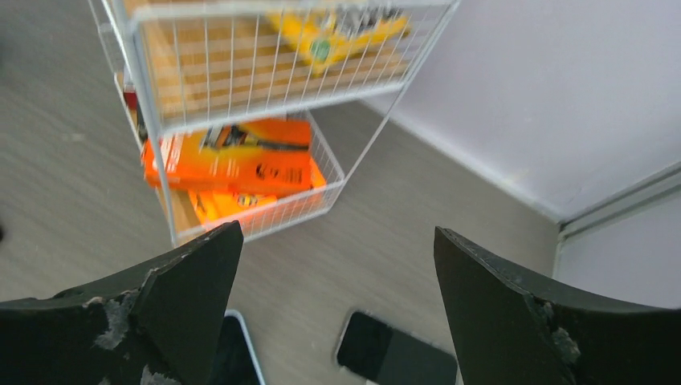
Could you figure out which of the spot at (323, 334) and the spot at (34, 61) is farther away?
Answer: the spot at (34, 61)
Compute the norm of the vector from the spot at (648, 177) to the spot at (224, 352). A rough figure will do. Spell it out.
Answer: six hundred twelve millimetres
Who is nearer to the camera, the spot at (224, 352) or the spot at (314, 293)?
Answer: the spot at (224, 352)
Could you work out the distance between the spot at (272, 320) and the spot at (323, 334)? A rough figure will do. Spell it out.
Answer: sixty-one millimetres
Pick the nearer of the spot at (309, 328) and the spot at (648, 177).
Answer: the spot at (309, 328)
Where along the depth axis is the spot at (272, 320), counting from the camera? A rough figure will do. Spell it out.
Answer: three hundred ninety-seven millimetres
